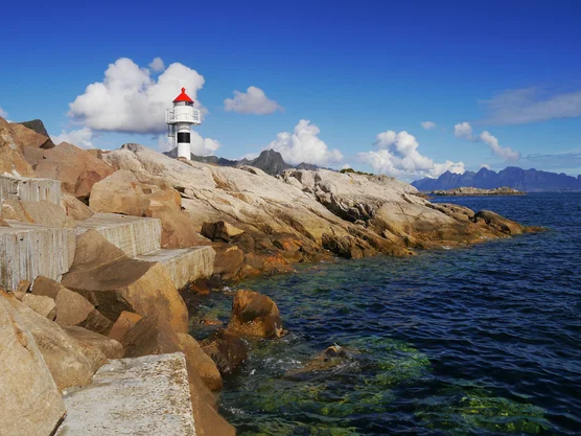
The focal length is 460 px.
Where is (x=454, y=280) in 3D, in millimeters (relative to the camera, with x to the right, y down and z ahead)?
(7701, 2953, 21440)

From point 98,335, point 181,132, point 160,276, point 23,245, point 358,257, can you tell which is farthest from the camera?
point 181,132

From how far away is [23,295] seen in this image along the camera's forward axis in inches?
314

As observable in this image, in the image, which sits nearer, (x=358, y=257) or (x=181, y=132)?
(x=358, y=257)

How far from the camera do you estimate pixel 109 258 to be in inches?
483

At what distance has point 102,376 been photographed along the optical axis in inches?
263

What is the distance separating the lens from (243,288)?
19743 mm

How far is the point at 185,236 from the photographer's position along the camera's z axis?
20.7 metres

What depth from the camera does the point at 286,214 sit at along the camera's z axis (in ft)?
98.1

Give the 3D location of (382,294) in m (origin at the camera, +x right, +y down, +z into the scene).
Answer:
(3.84, 3.17, 18.96)

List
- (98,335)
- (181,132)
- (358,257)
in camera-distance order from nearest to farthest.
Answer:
1. (98,335)
2. (358,257)
3. (181,132)

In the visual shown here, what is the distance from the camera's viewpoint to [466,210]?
42.4m

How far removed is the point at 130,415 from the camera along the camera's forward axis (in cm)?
552

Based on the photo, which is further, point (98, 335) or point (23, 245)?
point (23, 245)

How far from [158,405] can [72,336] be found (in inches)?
99.7

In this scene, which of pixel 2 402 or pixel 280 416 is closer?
pixel 2 402

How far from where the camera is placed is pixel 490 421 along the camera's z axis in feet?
28.2

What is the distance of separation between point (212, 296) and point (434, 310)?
8390 mm

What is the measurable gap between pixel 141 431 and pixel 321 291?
47.2 feet

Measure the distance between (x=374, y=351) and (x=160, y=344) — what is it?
21.1ft

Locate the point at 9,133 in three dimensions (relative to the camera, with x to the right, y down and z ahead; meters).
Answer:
(-10.49, -3.17, 17.34)

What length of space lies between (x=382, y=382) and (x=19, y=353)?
7750 millimetres

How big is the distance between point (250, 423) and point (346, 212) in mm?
27438
